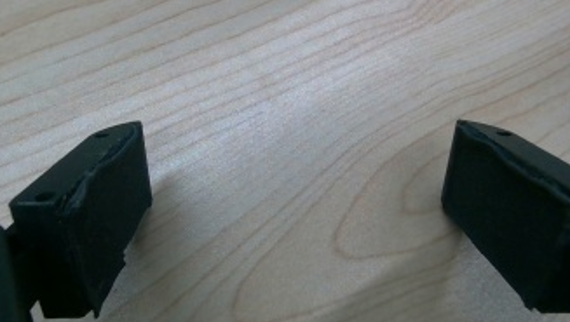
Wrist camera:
The camera sees the spot at pixel (251, 138) at a depth of 109 millimetres.
In terms of distance to the camera, between the spot at pixel (527, 54) and the spot at pixel (468, 180) the larger belongs to the spot at pixel (527, 54).
The spot at pixel (560, 248) appears at a camera distance of 65 millimetres.
Straight-line distance, the spot at pixel (210, 209) to the spot at pixel (251, 138): 24 millimetres.
